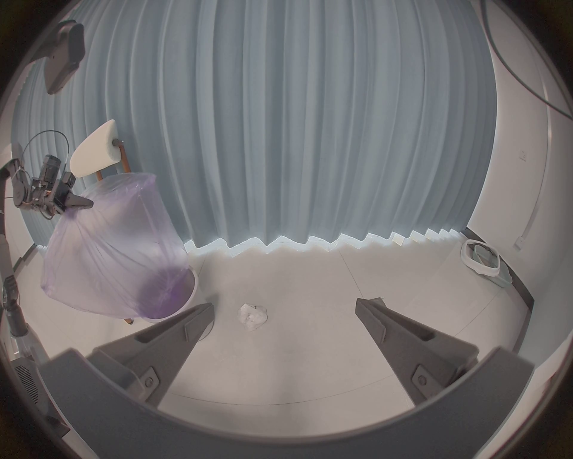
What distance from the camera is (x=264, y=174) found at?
649 mm

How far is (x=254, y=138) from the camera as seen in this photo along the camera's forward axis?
0.602 meters

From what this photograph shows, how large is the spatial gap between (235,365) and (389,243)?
99.9 centimetres

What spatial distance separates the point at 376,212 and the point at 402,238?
0.315m

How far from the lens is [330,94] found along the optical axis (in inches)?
19.09

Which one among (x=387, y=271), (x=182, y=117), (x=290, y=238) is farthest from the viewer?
(x=290, y=238)

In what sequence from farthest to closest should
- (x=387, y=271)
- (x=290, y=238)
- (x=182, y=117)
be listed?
1. (x=290, y=238)
2. (x=387, y=271)
3. (x=182, y=117)

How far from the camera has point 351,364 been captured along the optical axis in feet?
1.245

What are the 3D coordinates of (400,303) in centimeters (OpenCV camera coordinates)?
(49.6, 31.6, 53.0)

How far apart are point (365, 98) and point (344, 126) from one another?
0.526 feet

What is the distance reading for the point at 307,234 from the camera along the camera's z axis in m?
0.862

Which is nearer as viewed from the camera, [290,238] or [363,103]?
[363,103]

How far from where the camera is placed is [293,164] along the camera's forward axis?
671mm

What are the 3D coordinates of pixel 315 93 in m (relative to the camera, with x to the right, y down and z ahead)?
(0.116, -0.525, 0.469)

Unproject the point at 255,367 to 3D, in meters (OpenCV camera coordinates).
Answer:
(-0.099, 0.440, 0.389)

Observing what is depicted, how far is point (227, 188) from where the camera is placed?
684 mm

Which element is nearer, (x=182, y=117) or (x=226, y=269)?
(x=182, y=117)

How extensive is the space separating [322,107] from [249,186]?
48.4cm

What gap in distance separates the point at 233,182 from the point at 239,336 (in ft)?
2.135

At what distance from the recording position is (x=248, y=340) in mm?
465

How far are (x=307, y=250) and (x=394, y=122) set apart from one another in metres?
0.777

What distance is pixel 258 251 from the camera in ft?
2.791

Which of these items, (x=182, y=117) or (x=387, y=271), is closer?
(x=182, y=117)
